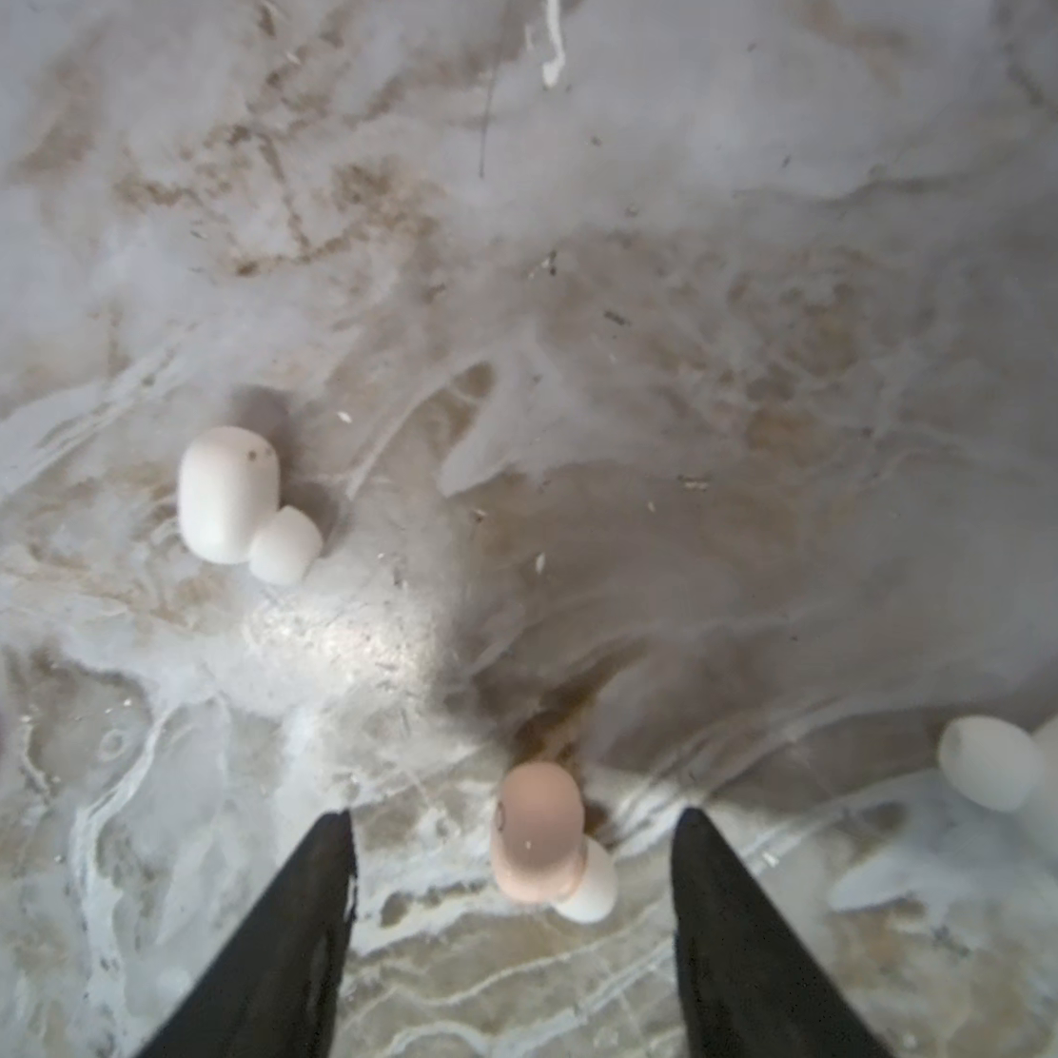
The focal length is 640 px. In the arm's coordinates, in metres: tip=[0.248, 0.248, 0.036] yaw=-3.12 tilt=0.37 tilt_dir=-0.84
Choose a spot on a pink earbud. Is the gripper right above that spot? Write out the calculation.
Pink earbud: at (538, 846)
Where the gripper would land: (531, 771)
Gap right in the picture ~ 0.002 m
Gap up in the picture ~ -0.009 m
Picture right, in the arm's axes = (cos(yaw), sin(yaw)) = (cos(-3.12), sin(-3.12)) = (-1.000, -0.022)
Picture up, in the arm's axes = (-sin(yaw), cos(yaw)) = (0.022, -1.000)
Move = gap right * picture right + gap up * picture up = 0.002 * (-1.000, -0.022) + (-0.009) * (0.022, -1.000) = (-0.002, 0.009) m
Goal = tip + move = (0.248, 0.248) + (-0.002, 0.009) = (0.246, 0.257) m
Distance to move = sqrt((-0.002)**2 + 0.009**2) = 0.009 m
Lined up (within 0.02 m)? 0.009 < 0.02, so yes
